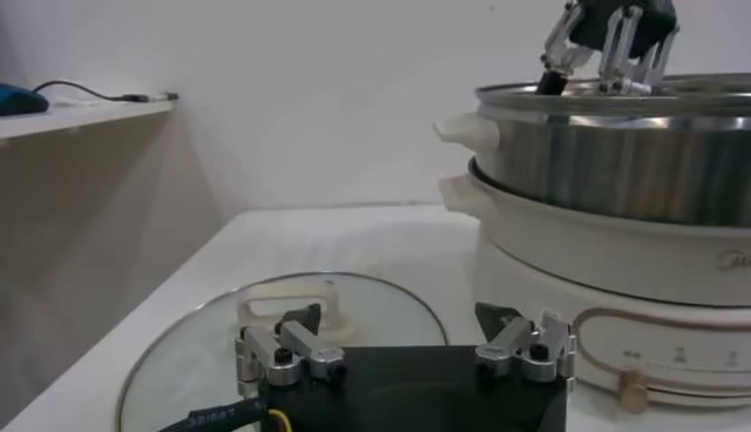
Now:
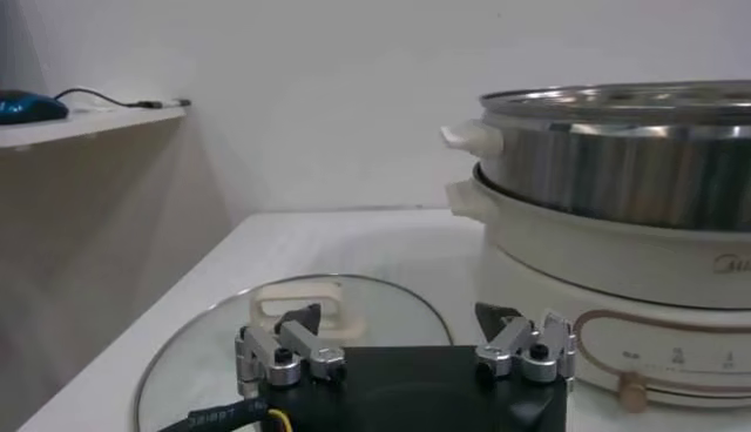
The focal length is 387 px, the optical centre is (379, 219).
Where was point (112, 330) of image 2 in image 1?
[99, 330]
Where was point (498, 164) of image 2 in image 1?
[494, 159]
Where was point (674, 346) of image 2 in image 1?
[676, 345]
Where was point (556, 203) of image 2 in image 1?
[554, 198]
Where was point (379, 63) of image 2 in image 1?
[372, 57]
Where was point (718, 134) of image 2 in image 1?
[721, 125]
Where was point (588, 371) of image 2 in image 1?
[587, 371]
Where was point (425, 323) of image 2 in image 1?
[420, 322]
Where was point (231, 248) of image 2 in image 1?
[221, 245]
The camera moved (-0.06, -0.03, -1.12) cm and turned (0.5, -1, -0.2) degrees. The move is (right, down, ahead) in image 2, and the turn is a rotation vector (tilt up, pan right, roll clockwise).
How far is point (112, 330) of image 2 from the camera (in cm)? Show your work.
In image 1: (99, 330)
Lens distortion: small
Corrected for the turn = (99, 330) rotated by (-0.5, 1, 0.2) degrees = (108, 331)
Shift in x = 108 - 112 = -4 px, too small to triangulate
Depth ~ 84.9 cm
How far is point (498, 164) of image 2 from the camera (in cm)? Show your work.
In image 1: (494, 159)
Lens distortion: small
Corrected for the turn = (494, 159) rotated by (-0.5, 1, 0.2) degrees = (501, 163)
Shift in x = 501 - 498 = 3 px, too small to triangulate
Depth ~ 32.4 cm
